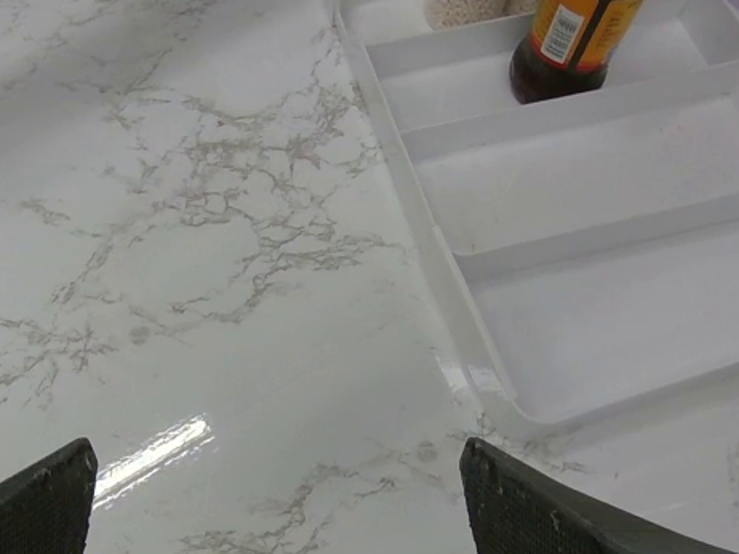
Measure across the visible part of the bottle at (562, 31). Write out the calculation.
Real size ≈ 5.4 cm
Endpoints: (535, 18), (609, 54)
Apparent size = √((609 - 535)² + (54 - 18)²) = 82 px
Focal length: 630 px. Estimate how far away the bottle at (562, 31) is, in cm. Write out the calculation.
Depth = focal length × real size / apparent size = 630 × 5.4 / 82 = 41.5 cm
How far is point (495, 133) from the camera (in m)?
0.436
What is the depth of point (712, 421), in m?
0.375
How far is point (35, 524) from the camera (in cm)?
11.4
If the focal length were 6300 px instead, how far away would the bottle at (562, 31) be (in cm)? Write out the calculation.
Depth = focal length × real size / apparent size = 6300 × 5.4 / 82 = 414.9 cm
